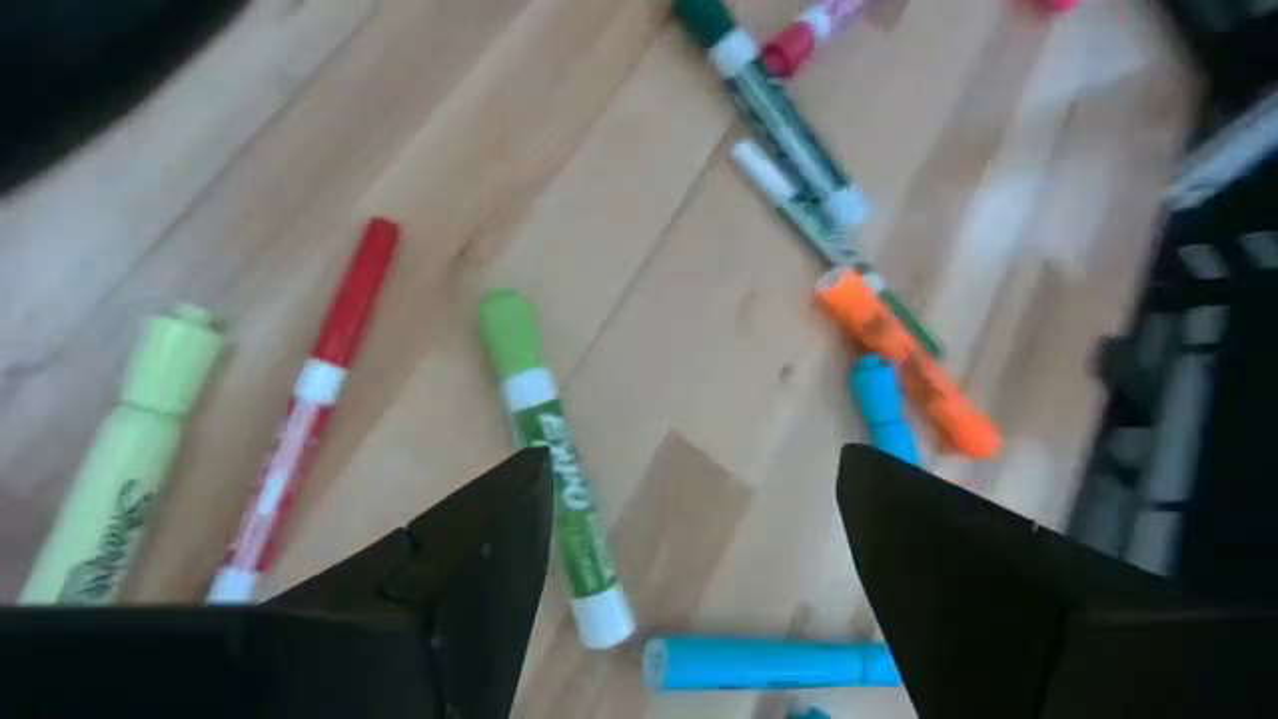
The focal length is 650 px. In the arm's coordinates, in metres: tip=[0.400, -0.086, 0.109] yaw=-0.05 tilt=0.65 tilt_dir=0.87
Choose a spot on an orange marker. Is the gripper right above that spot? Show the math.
Orange marker: pixel (845, 296)
Spot straight below the gripper: (525, 474)
Error right in the image ≈ 0.134 m
Error up in the image ≈ 0.073 m
Image right, in the arm's axes = (cos(yaw), sin(yaw)) = (cos(-0.05), sin(-0.05)) = (0.999, -0.050)
Image up, in the arm's axes = (-sin(yaw), cos(yaw)) = (0.050, 0.999)
Move = error right · image right + error up · image up = 0.134 · (0.999, -0.050) + 0.073 · (0.050, 0.999) = (0.138, 0.066) m
New position = tip + move = (0.400, -0.086) + (0.138, 0.066) = (0.538, -0.020) m
Distance to move = √(0.138² + 0.066²) = 0.153 m
Lined up (within 0.02 m)? 0.153 ≥ 0.02, so no
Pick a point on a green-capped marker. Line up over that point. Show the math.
Green-capped marker: pixel (90, 546)
Spot straight below the gripper: (525, 474)
Error right in the image ≈ -0.109 m
Error up in the image ≈ -0.016 m
Image right, in the arm's axes = (cos(yaw), sin(yaw)) = (cos(-0.05), sin(-0.05)) = (0.999, -0.050)
Image up, in the arm's axes = (-sin(yaw), cos(yaw)) = (0.050, 0.999)
Move = error right · image right + error up · image up = -0.109 · (0.999, -0.050) + (-0.016) · (0.050, 0.999) = (-0.110, -0.011) m
New position = tip + move = (0.400, -0.086) + (-0.110, -0.011) = (0.290, -0.097) m
Distance to move = √((-0.110)² + (-0.011)²) = 0.111 m
Lined up before moving (within 0.02 m)? 0.111 ≥ 0.02, so no
